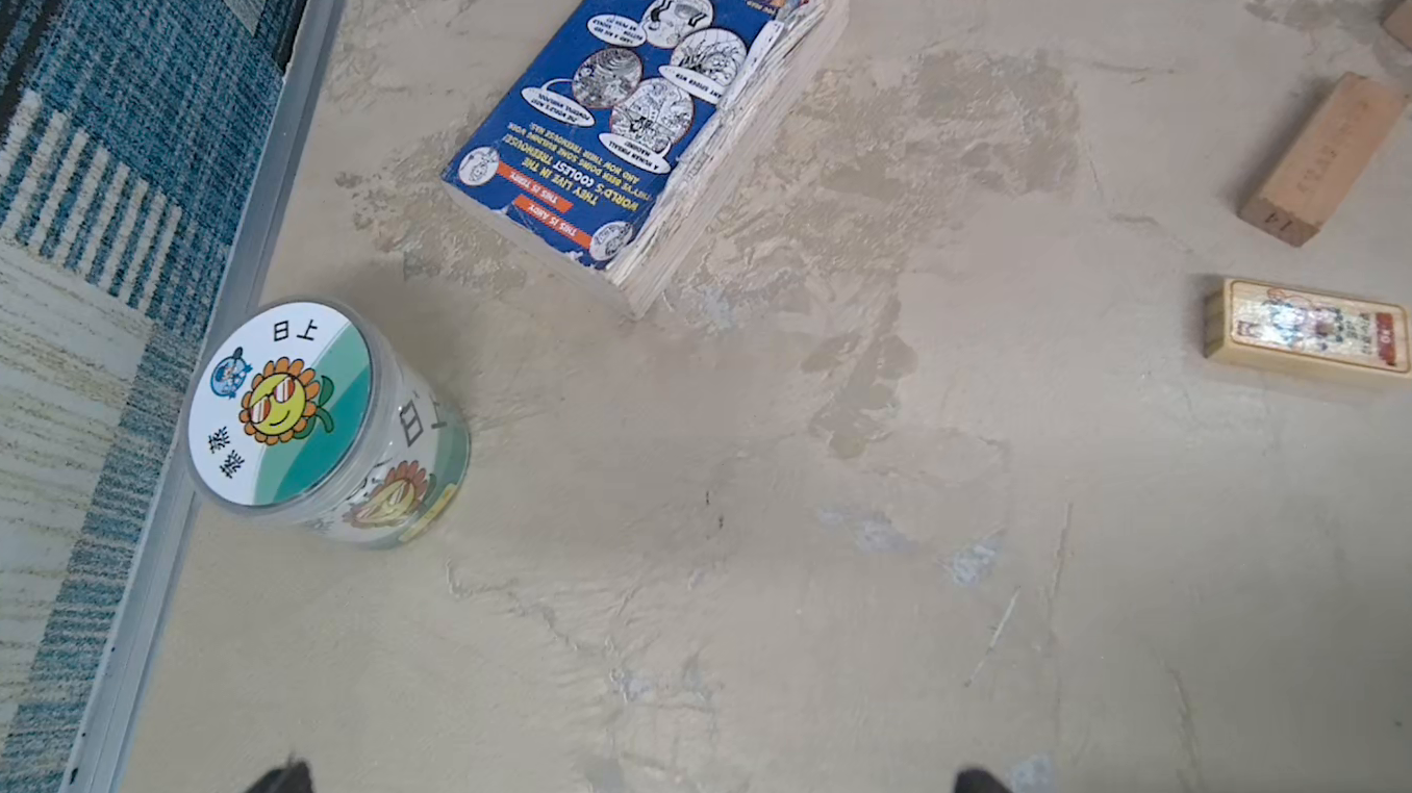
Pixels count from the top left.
Operator: Ranking the objects by how close they appear to the image's bottom edge, closest first, does the round labelled jar seen at (326, 441) rank above the plain wood block seen at (1353, 120)?
Robot: Yes.
Operator: To drag a selection box from the center of the round labelled jar seen at (326, 441) to the center of the plain wood block seen at (1353, 120) in top-origin pixel coordinates, would the y displacement be negative or positive?
Robot: Negative.
Operator: To keep the plain wood block seen at (1353, 120) from colliding with the round labelled jar seen at (326, 441), which sideways direction in the image should it not be moved, right or left?
Robot: Left.
